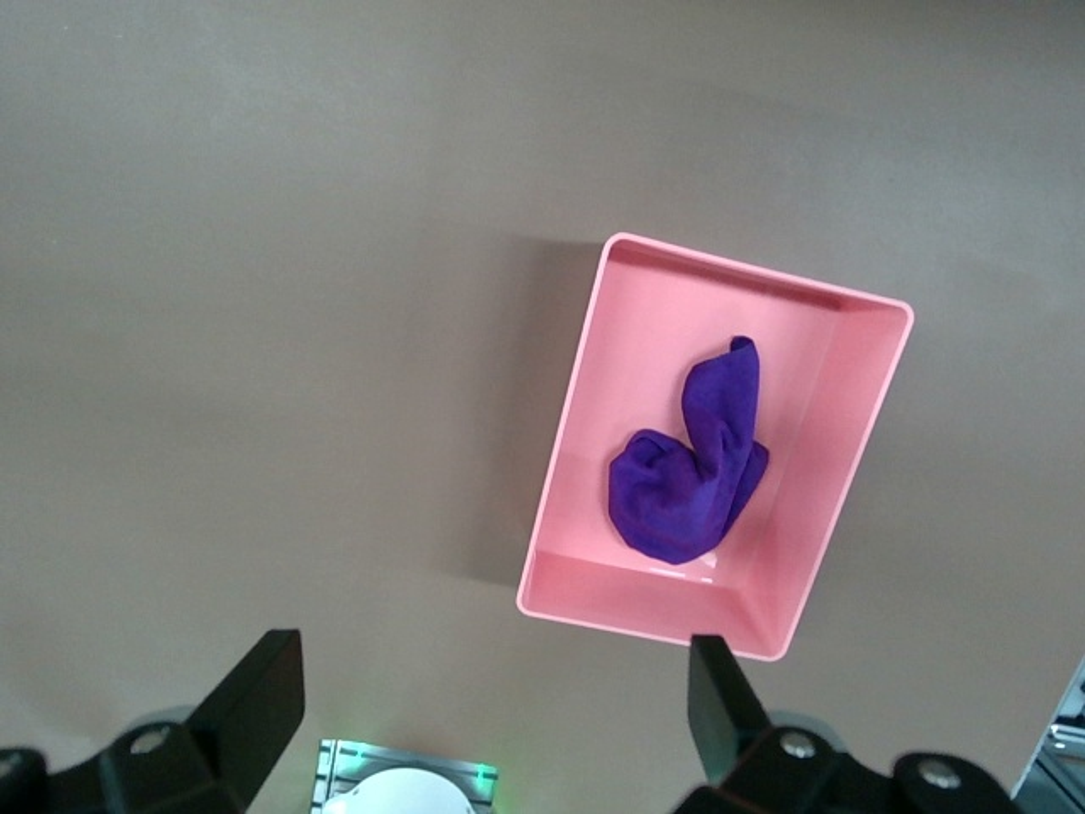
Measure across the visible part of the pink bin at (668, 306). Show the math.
True span: about 25.0 cm
Edges: (561, 420), (846, 491)
Apparent span = sqrt((846 - 561)^2 + (491 - 420)^2) = 294 px
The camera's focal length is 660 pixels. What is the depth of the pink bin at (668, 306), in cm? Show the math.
Depth = focal length * true span / apparent span = 660 * 25.0 / 294 = 56.1 cm
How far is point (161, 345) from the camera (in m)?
0.586
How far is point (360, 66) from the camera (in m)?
0.525
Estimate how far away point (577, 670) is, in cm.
68.8
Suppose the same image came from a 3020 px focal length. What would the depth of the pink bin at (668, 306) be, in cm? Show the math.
Depth = focal length * true span / apparent span = 3020 * 25.0 / 294 = 256.8 cm
